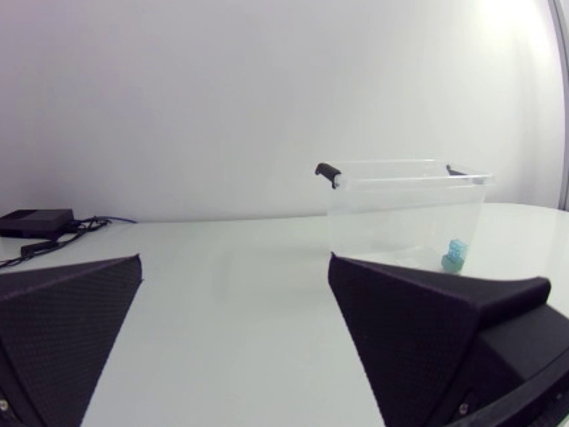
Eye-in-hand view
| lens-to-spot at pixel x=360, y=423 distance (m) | 0.22 |
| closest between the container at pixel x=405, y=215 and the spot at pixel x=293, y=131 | container at pixel x=405, y=215 |
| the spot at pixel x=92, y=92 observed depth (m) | 0.65 |
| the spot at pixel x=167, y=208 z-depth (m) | 0.78 |
